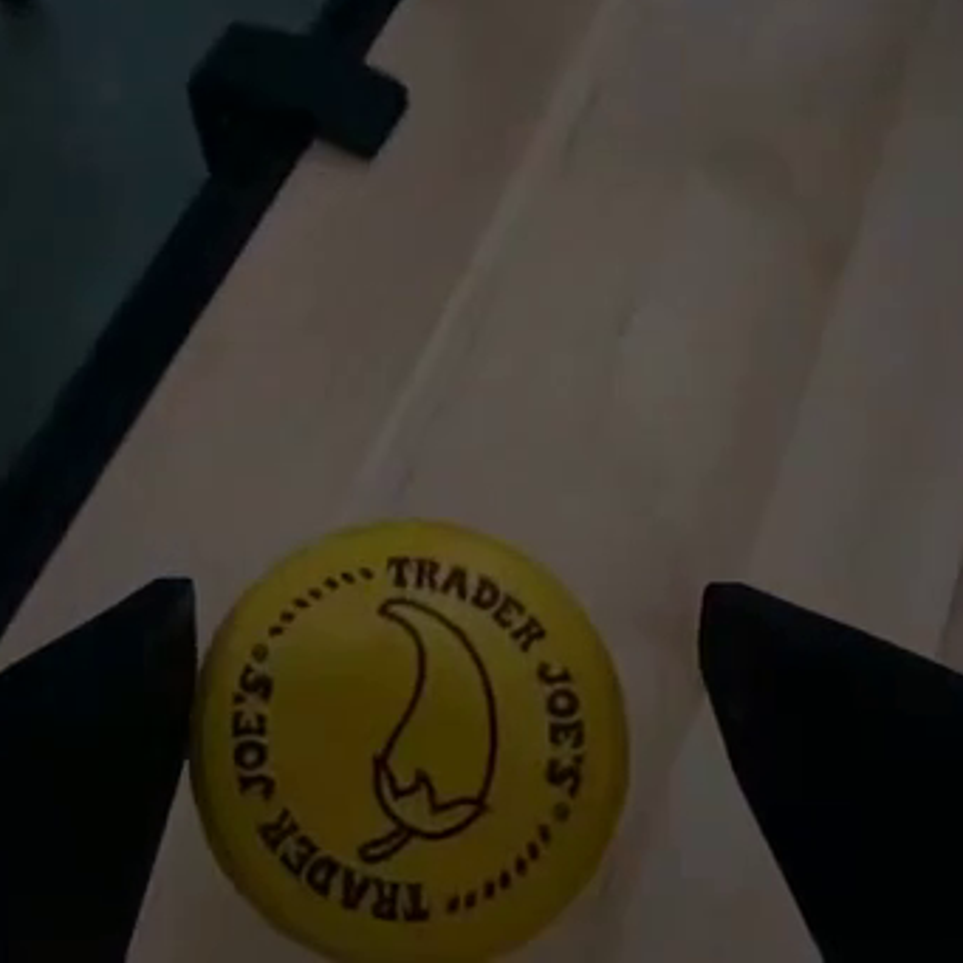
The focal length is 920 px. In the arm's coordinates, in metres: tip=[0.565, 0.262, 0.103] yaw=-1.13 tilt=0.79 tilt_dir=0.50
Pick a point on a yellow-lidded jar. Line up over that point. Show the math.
Yellow-lidded jar: at (408, 732)
Going straight down, the gripper lands at: (466, 616)
Error right in the image ≈ -0.006 m
Error up in the image ≈ -0.016 m
Image right, in the arm's axes = (cos(yaw), sin(yaw)) = (cos(-1.13), sin(-1.13)) = (0.427, -0.904)
Image up, in the arm's axes = (-sin(yaw), cos(yaw)) = (0.904, 0.427)
Move = error right × image right + error up × image up = -0.006 × (0.427, -0.904) + (-0.016) × (0.904, 0.427) = (-0.017, -0.001) m
Goal = tip + move = (0.565, 0.262) + (-0.017, -0.001) = (0.548, 0.261) m
Distance to move = √((-0.017)² + (-0.001)²) = 0.017 m
Lined up before moving (within 0.02 m)? 0.017 < 0.02, so yes
